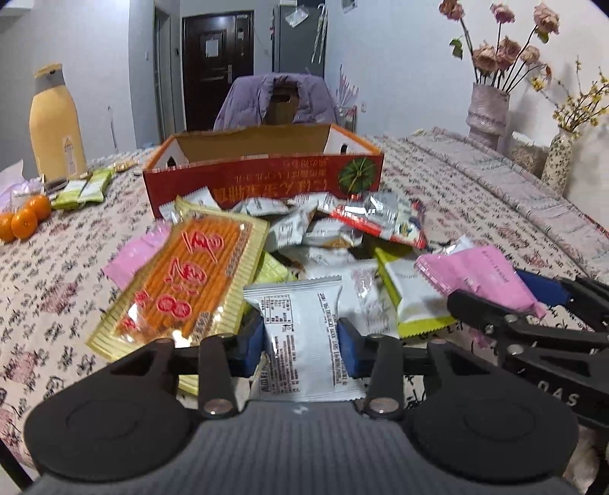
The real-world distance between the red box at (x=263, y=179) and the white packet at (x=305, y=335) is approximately 26.1 cm.
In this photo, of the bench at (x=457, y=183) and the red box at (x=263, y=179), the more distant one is the bench.
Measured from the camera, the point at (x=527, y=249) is 32.0 cm away.
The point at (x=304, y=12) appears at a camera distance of 223.6 cm.
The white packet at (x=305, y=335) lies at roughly 14.3 cm from the camera.
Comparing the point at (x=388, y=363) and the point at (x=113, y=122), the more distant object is the point at (x=113, y=122).
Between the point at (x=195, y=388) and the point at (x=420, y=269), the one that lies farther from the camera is the point at (x=420, y=269).
